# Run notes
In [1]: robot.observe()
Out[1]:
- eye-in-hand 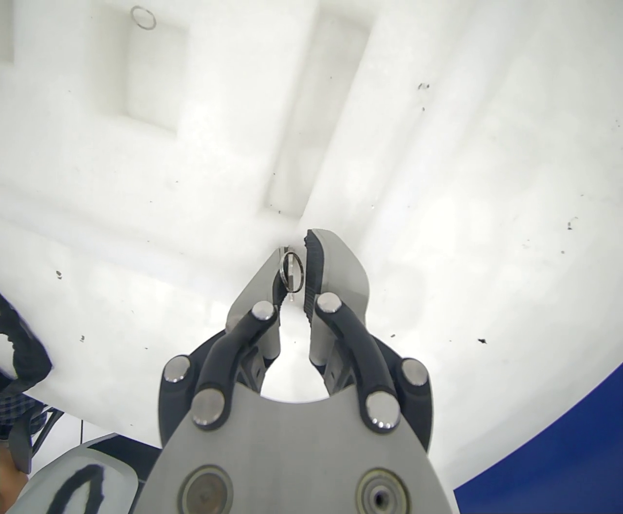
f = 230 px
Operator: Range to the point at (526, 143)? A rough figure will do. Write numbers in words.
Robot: thirteen centimetres
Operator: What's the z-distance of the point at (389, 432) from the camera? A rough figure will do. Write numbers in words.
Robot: five centimetres
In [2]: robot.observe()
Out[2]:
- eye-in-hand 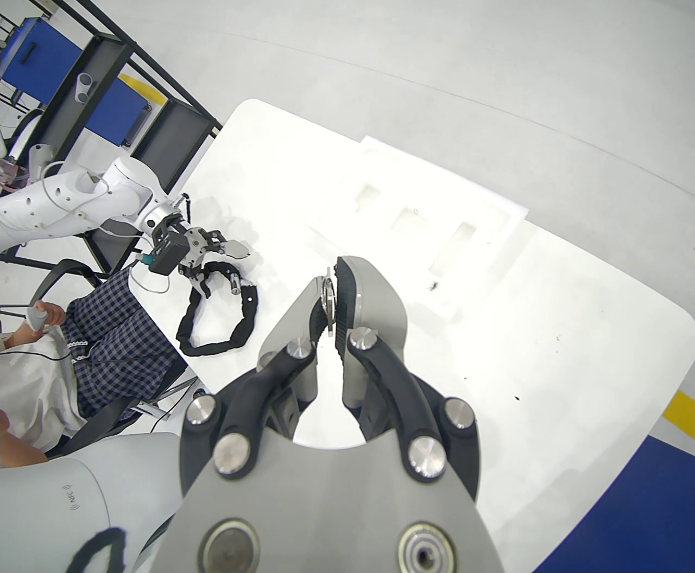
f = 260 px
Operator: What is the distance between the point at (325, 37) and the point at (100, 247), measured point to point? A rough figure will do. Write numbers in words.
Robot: one hundred sixty-four centimetres
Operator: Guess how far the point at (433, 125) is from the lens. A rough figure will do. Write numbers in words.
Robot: one hundred seventeen centimetres
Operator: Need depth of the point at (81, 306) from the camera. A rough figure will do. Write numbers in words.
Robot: seventy-six centimetres
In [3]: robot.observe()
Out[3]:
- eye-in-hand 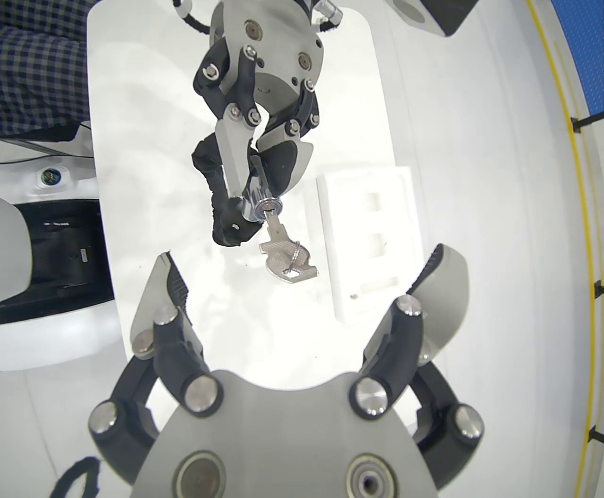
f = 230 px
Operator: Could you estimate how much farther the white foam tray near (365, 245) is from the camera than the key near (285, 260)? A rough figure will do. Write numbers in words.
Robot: thirty-five centimetres
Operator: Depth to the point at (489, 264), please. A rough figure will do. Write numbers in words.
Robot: one hundred forty-two centimetres
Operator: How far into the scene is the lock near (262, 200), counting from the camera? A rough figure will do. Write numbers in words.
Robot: fifteen centimetres
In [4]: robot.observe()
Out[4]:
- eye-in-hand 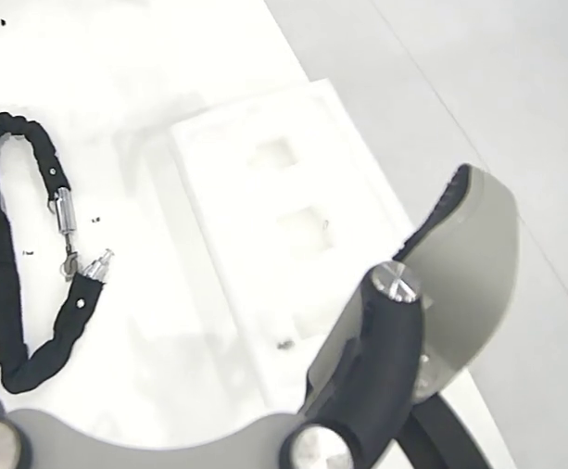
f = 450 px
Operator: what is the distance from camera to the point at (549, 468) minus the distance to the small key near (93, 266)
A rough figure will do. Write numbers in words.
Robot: seventy-four centimetres
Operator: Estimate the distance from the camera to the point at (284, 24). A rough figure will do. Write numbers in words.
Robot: one hundred thirty-five centimetres
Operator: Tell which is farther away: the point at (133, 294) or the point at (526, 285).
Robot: the point at (526, 285)
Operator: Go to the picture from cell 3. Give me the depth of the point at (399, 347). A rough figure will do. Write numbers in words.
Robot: seven centimetres
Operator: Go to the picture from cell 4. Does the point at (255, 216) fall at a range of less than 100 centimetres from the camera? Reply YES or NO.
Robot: YES
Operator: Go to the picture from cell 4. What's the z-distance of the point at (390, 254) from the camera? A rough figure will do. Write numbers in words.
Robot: fifty-one centimetres
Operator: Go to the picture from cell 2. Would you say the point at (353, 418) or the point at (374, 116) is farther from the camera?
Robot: the point at (374, 116)
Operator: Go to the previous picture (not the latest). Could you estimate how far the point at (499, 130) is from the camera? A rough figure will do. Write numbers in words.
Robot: one hundred fifty centimetres
